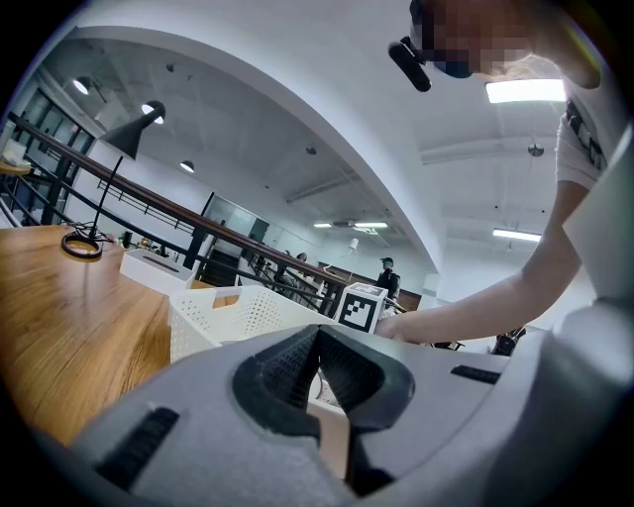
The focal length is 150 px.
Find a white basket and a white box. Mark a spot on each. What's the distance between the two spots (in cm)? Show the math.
White basket: pixel (236, 323), depth ≈ 27.8 cm
White box: pixel (362, 303), depth ≈ 22.0 cm
Offset across the image ≈ 25.3 cm
Depth offset = 27.8 − 22.0 = 5.8 cm
Straight-line distance = √(offset across the image² + depth offset²) = √(25.3² + 5.8²) = 26.0 cm
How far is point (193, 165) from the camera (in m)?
3.491
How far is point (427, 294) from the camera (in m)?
3.476
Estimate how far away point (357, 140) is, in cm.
124.1
